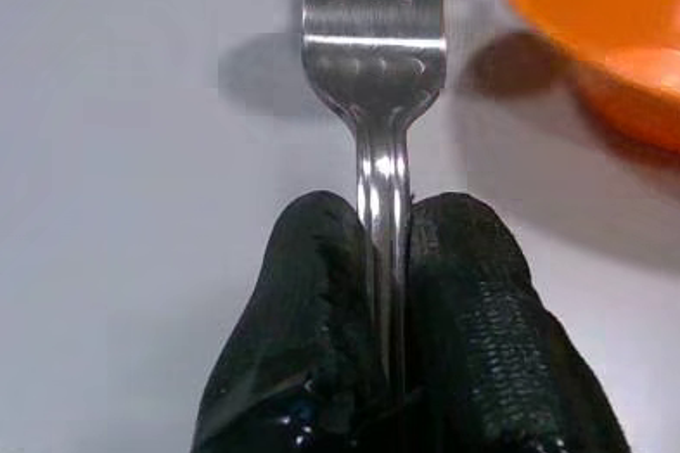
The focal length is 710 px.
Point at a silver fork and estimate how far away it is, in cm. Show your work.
Pixel: (372, 11)
Edges: (315, 90), (440, 90)
Size in the image = 440 - 315 = 125 px
Physical size: about 2.1 cm
Distance = focal length * physical size / size in the image = 710 * 2.1 / 125 = 11.9 cm
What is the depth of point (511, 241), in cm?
8.4
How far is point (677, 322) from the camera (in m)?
0.22
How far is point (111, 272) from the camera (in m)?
0.23
